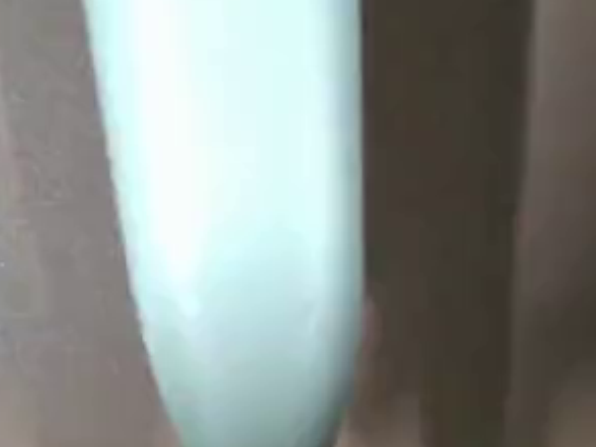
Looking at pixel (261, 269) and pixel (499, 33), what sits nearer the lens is pixel (261, 269).
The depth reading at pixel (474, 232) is 7 inches.
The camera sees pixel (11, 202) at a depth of 7 inches.
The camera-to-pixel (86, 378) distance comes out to 8 inches.
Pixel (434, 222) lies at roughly 7 inches from the camera.
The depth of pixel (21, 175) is 7 inches.
